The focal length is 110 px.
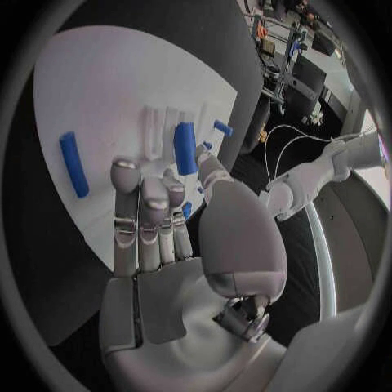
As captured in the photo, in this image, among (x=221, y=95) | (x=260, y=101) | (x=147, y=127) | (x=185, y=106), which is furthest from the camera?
(x=260, y=101)

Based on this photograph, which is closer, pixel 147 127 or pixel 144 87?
pixel 144 87

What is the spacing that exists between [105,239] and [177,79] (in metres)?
0.214

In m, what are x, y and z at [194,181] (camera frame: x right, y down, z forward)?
(0.005, -0.032, 0.304)

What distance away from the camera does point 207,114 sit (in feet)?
0.631

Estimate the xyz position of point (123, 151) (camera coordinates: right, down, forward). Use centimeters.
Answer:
(-8.1, -4.1, 10.7)

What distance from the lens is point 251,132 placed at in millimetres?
1159

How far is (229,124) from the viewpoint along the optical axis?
0.314 meters

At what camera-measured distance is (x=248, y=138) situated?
47.64 inches

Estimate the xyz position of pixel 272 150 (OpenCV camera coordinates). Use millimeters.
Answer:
(1835, -837, 2038)

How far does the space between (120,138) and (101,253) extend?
157 mm

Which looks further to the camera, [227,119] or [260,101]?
[260,101]

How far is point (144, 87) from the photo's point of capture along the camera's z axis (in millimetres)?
88

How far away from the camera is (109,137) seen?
3.40 inches

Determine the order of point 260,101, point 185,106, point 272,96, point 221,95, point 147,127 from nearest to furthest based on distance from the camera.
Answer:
1. point 147,127
2. point 185,106
3. point 221,95
4. point 272,96
5. point 260,101

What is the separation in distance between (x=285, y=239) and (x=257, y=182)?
2.875ft

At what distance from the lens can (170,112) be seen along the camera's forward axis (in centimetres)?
12.3

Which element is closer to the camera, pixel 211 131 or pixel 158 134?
pixel 158 134

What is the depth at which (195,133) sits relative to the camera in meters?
0.194

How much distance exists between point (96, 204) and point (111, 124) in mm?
79

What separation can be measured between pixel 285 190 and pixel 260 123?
1.214 meters

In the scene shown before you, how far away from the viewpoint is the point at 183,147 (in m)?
0.144

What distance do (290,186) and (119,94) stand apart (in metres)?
0.404
